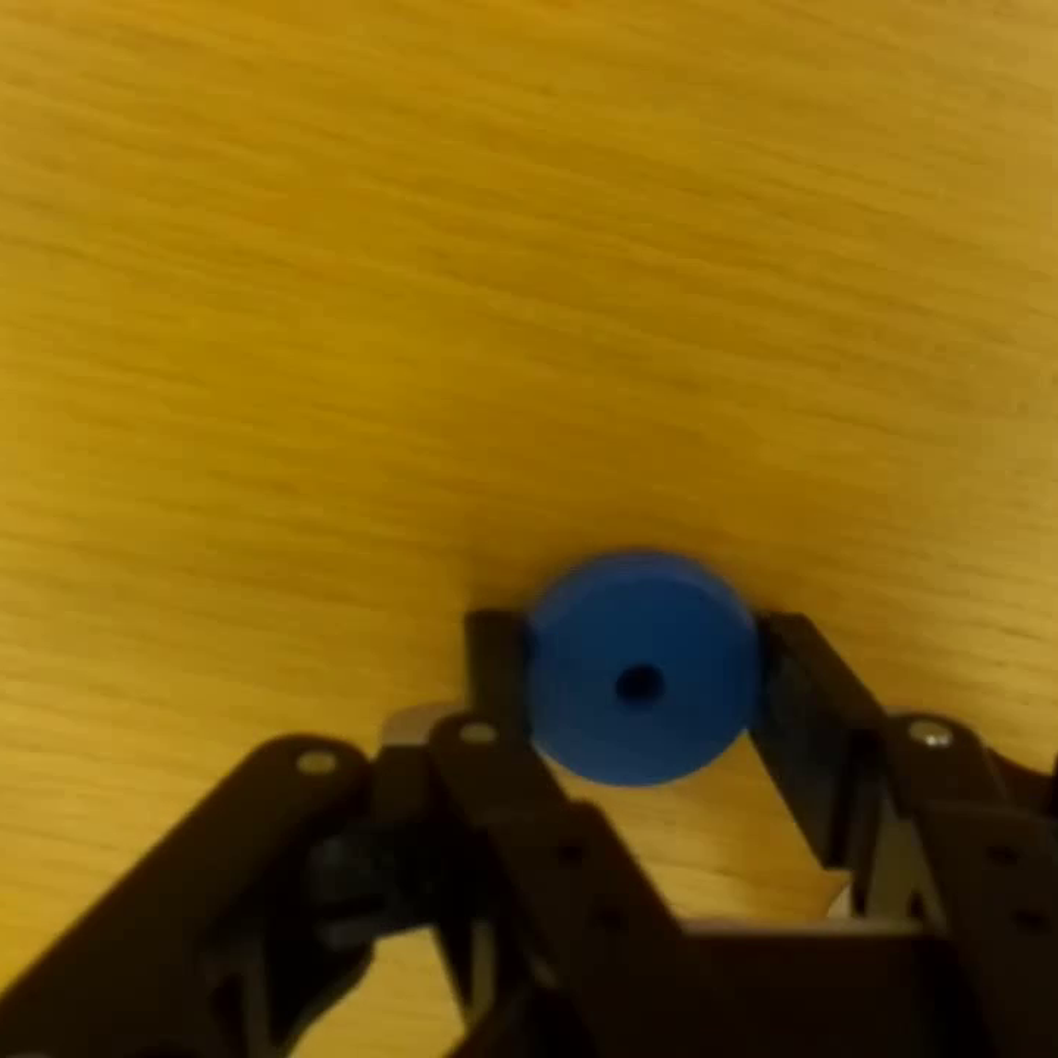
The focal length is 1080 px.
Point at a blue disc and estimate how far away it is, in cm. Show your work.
Location: (647, 656)
Edges: (642, 551), (642, 785)
Size in pixels = 785 − 551 = 234 px
Physical size ≈ 3.6 cm
Distance = focal length × physical size / size in pixels = 1080 × 3.6 / 234 = 16.6 cm
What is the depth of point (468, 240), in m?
0.148
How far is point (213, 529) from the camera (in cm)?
16.1
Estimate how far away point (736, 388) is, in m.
0.157
